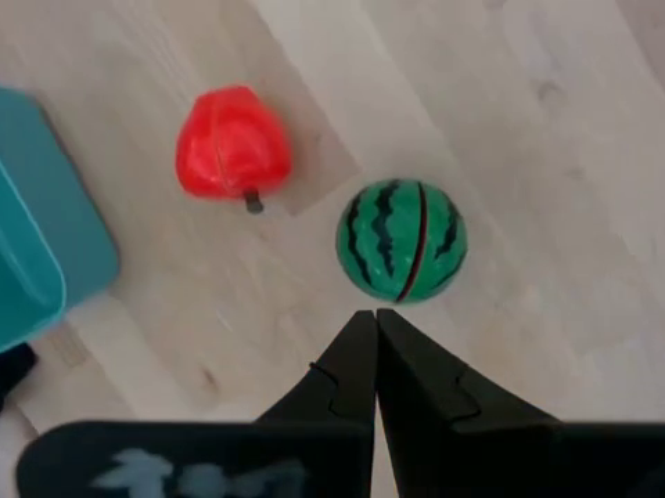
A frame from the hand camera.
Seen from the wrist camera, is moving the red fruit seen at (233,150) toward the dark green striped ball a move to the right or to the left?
right

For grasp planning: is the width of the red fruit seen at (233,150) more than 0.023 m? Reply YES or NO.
YES

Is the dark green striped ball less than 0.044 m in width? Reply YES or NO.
NO

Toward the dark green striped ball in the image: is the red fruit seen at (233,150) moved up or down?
down

